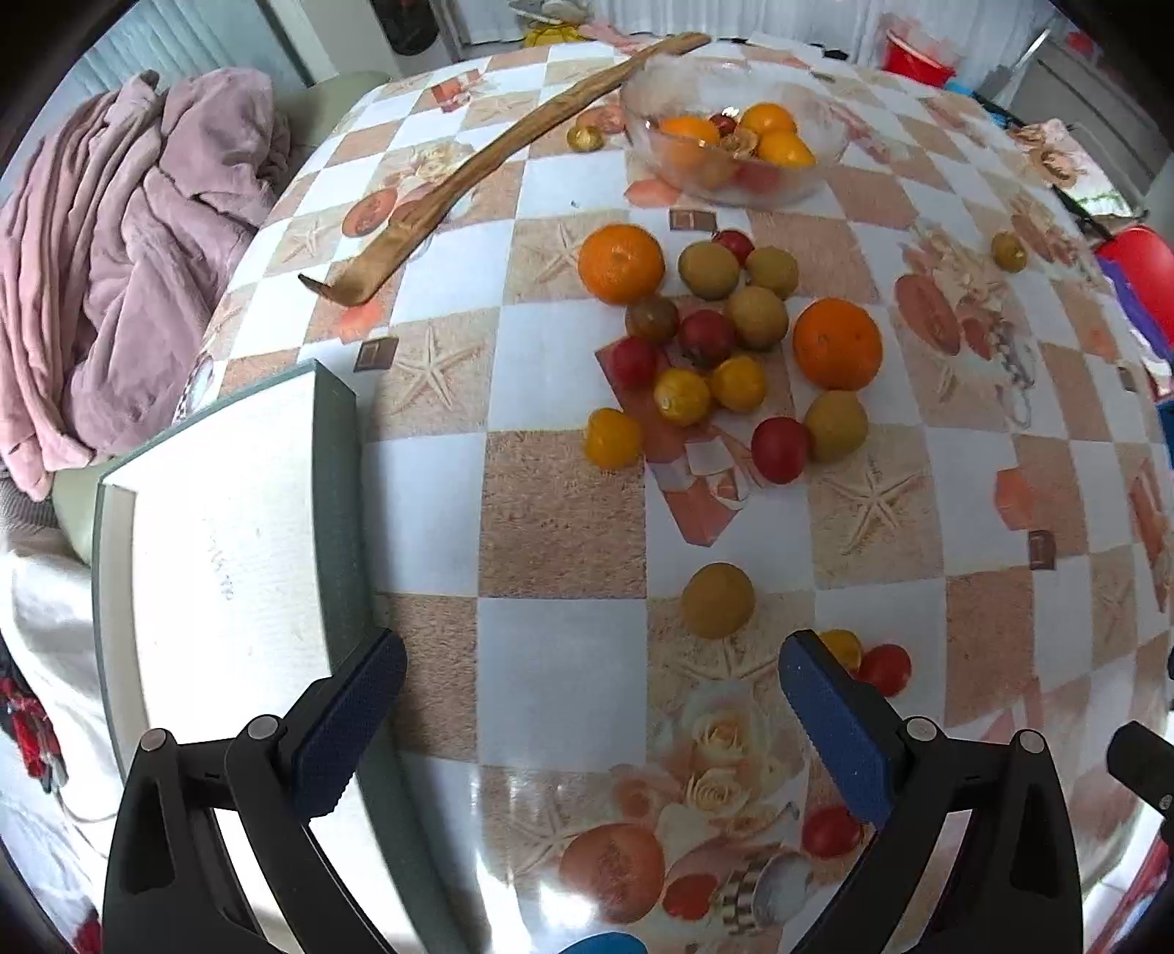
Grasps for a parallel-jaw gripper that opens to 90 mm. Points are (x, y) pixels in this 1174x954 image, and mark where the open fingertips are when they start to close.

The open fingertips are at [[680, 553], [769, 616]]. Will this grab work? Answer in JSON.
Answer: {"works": true}

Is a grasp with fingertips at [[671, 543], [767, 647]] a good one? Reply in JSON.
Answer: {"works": true}

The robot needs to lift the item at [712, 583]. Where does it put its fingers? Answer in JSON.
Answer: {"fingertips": [[706, 537], [720, 668]]}

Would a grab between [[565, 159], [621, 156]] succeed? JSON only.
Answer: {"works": false, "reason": "misses"}

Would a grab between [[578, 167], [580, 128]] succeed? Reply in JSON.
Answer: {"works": true}

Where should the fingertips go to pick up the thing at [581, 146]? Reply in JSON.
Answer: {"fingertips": [[559, 148], [613, 145]]}

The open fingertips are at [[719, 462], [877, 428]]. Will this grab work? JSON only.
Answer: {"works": true}

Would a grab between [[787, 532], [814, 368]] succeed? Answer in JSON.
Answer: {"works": false, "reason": "blocked"}

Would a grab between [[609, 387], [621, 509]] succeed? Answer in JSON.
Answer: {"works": false, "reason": "blocked"}

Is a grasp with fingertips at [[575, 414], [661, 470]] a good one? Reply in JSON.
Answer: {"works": true}

